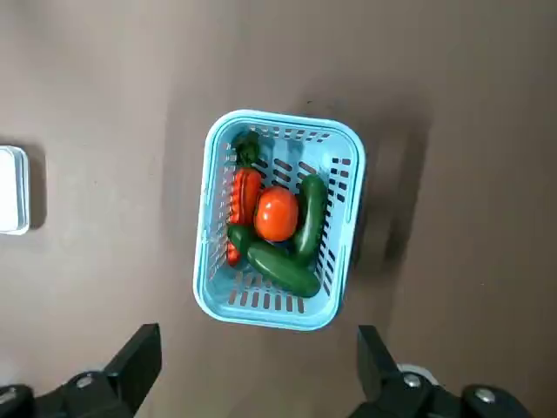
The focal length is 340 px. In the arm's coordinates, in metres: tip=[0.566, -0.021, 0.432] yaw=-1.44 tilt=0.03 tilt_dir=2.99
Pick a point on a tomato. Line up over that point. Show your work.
Tomato: at (276, 214)
Spot straight below the gripper: (276, 214)
Error right in the picture: about 0.000 m
Error up in the picture: about -0.001 m
Picture right, in the arm's axes = (cos(yaw), sin(yaw)) = (cos(-1.44), sin(-1.44)) = (0.130, -0.991)
Picture up, in the arm's axes = (-sin(yaw), cos(yaw)) = (0.991, 0.130)
Move = error right * picture right + error up * picture up = 0.000 * (0.130, -0.991) + (-0.001) * (0.991, 0.130) = (-0.001, 0.000) m
Goal = tip + move = (0.566, -0.021) + (-0.001, 0.000) = (0.565, -0.021) m
Length of the move = sqrt((-0.001)^2 + 0.000^2) = 0.001 m
Lined up to begin with (within 0.02 m)? 0.001 < 0.02, so yes
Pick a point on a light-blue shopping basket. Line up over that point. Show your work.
Light-blue shopping basket: at (345, 260)
Spot straight below the gripper: (276, 214)
Error right in the picture: about 0.090 m
Error up in the picture: about -0.051 m
Picture right, in the arm's axes = (cos(yaw), sin(yaw)) = (cos(-1.44), sin(-1.44)) = (0.130, -0.991)
Picture up, in the arm's axes = (-sin(yaw), cos(yaw)) = (0.991, 0.130)
Move = error right * picture right + error up * picture up = 0.090 * (0.130, -0.991) + (-0.051) * (0.991, 0.130) = (-0.039, -0.096) m
Goal = tip + move = (0.566, -0.021) + (-0.039, -0.096) = (0.527, -0.117) m
Length of the move = sqrt((-0.039)^2 + (-0.096)^2) = 0.104 m
Lined up to begin with (within 0.02 m)? 0.104 >= 0.02, so no
